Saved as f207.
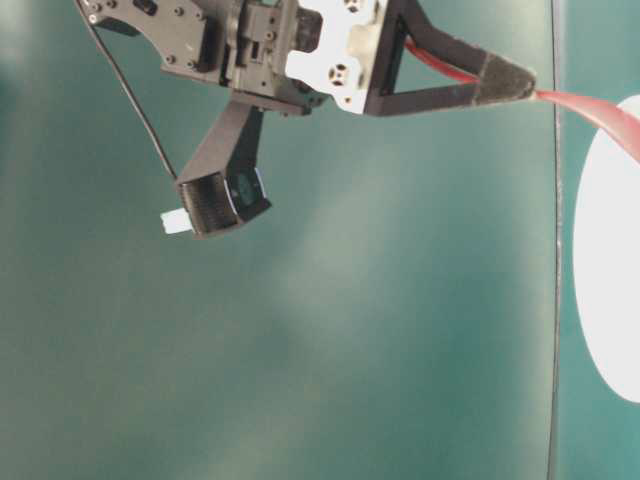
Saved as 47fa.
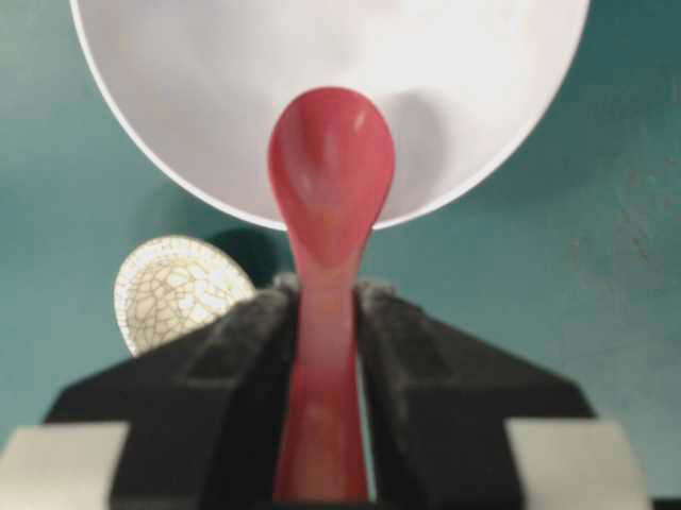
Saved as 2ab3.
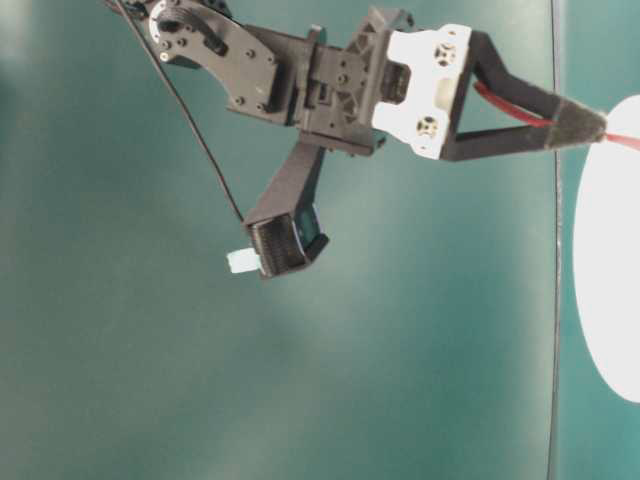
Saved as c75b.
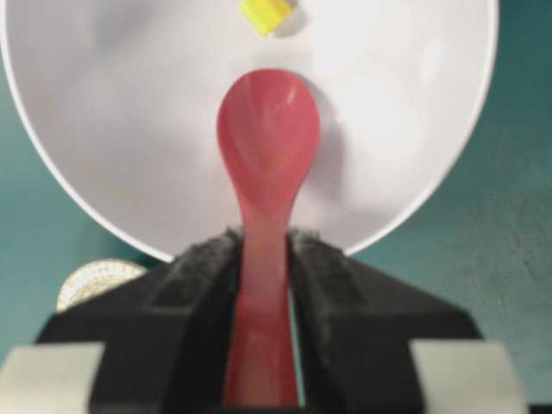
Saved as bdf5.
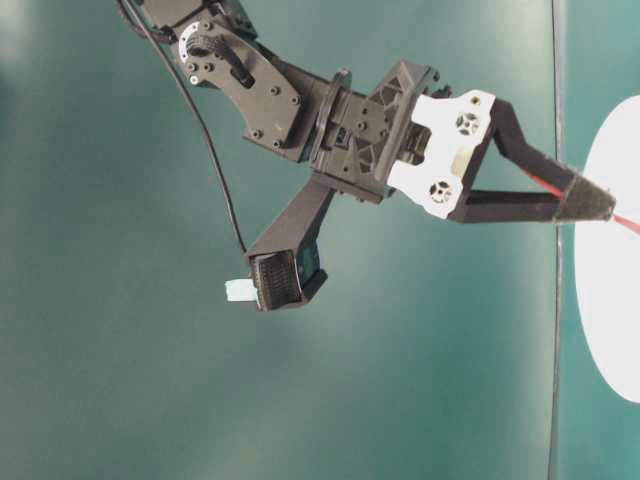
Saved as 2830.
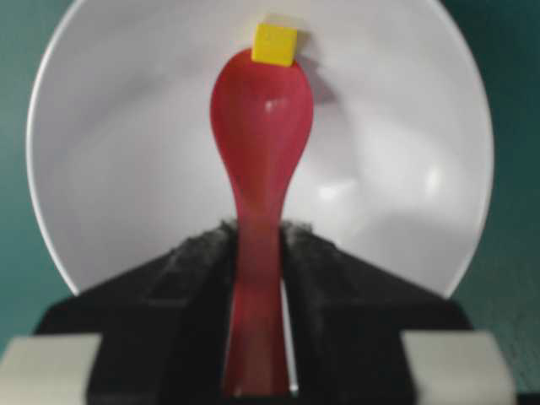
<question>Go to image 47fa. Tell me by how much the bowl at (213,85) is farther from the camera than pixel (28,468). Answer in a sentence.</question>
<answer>Seen from the camera, the bowl at (213,85) lies further off than pixel (28,468) by about 0.172 metres.</answer>
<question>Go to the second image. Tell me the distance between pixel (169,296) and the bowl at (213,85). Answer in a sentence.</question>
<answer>The direct distance between pixel (169,296) and the bowl at (213,85) works out to 0.095 metres.</answer>
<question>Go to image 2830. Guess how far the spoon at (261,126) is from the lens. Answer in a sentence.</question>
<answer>The range from the camera to the spoon at (261,126) is 0.181 metres.</answer>
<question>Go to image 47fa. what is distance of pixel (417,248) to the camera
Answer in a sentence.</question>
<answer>The camera sees pixel (417,248) at a depth of 0.280 metres.</answer>
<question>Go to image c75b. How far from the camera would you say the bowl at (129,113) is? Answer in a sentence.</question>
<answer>The depth at the bowl at (129,113) is 0.218 metres.</answer>
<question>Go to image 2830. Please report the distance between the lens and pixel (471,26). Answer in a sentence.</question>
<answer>In camera coordinates, pixel (471,26) has a depth of 0.228 metres.</answer>
